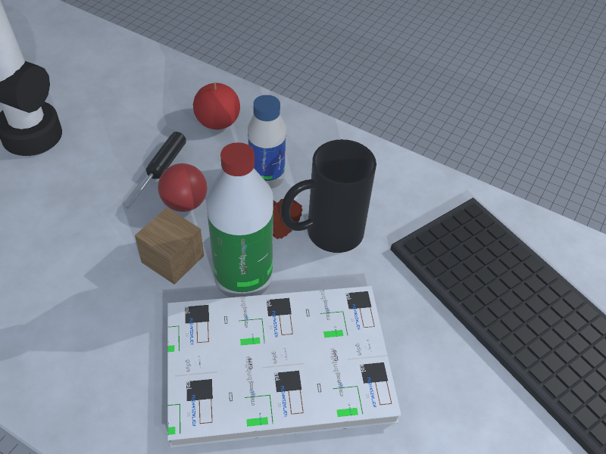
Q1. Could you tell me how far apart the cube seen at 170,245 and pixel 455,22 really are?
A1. About 66.3 in.

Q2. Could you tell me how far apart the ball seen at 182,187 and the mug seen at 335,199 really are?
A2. About 7.0 in.

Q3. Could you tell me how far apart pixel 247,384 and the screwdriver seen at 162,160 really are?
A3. About 12.5 in.

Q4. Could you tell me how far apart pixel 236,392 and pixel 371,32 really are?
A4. About 64.6 in.

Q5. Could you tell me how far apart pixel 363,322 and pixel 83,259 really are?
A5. About 12.5 in.

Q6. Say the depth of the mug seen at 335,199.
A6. About 27.5 in.

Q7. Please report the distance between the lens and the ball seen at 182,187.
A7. About 29.7 in.

